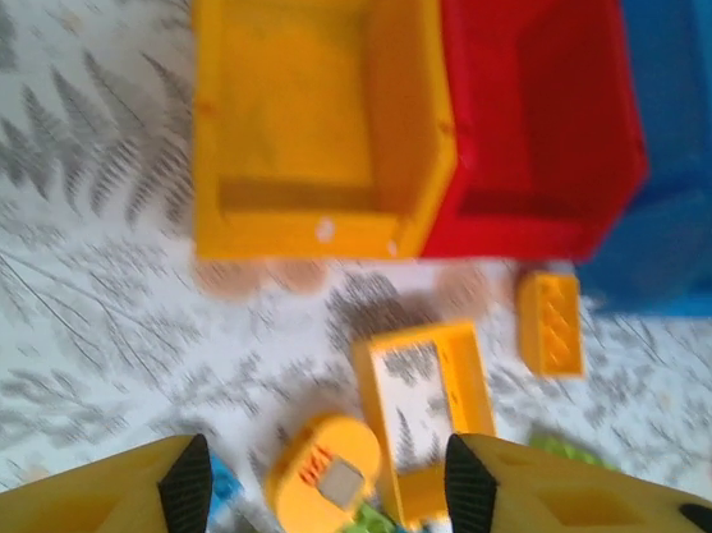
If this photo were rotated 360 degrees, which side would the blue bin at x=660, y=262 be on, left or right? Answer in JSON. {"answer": "right"}
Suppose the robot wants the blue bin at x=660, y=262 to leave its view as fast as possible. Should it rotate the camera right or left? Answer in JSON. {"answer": "left"}
